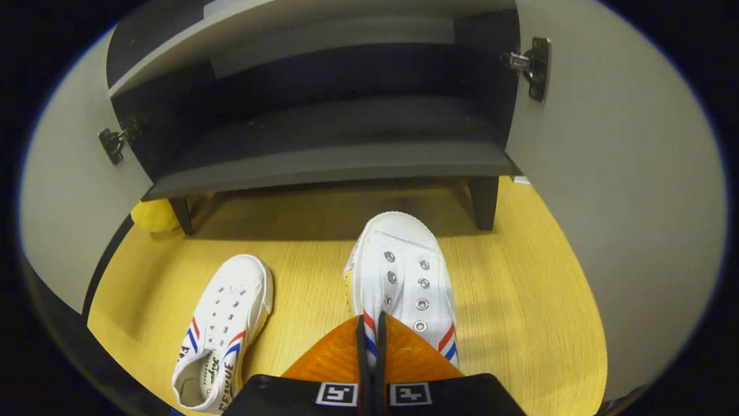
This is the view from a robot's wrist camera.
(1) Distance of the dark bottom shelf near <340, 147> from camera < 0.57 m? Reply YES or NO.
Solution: YES
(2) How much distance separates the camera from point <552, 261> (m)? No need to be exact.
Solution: 0.23 m
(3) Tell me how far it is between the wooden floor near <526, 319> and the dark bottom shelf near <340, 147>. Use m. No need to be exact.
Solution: 0.28 m
